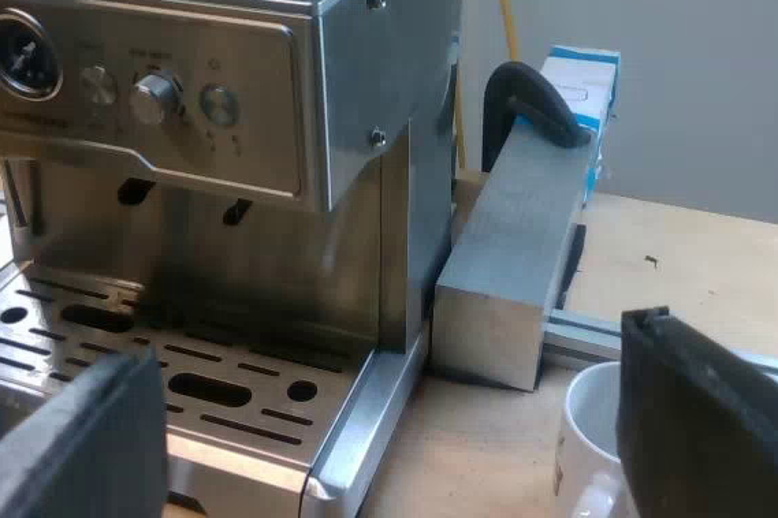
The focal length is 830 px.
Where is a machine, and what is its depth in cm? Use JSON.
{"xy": [208, 93], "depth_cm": 37.4}
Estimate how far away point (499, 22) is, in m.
1.26
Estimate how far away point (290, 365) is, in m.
0.55
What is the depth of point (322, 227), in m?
0.54
